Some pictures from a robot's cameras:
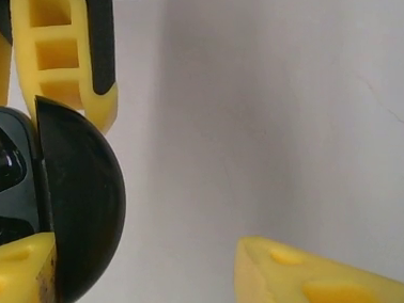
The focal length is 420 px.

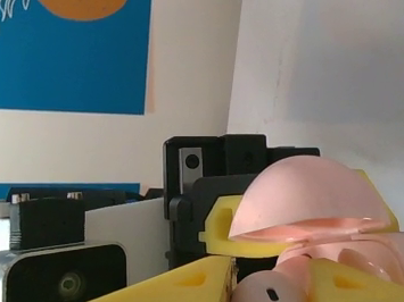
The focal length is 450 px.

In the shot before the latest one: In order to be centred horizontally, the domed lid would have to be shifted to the right.
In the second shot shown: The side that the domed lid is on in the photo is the right.
